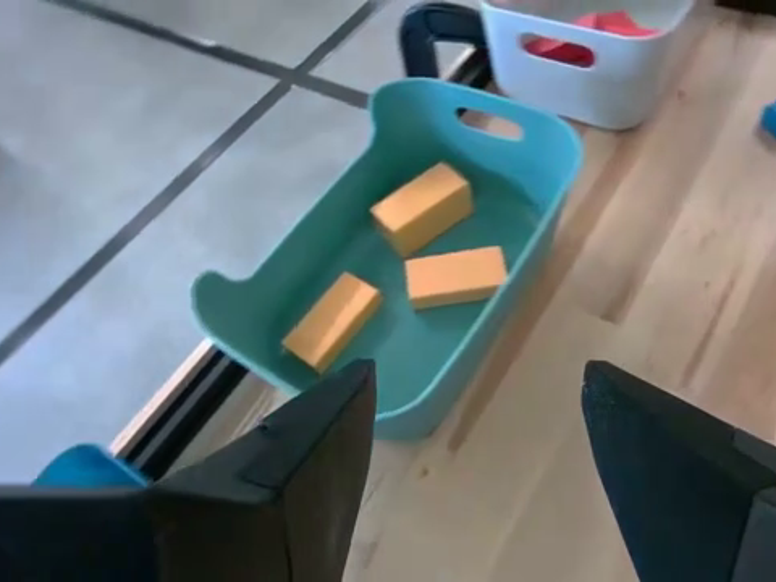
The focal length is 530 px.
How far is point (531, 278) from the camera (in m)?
0.314
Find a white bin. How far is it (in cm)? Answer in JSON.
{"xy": [602, 94], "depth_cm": 36.5}
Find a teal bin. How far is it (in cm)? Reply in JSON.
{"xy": [425, 345], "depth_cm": 31.4}
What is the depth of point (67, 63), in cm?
222.1
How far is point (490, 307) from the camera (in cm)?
23.0
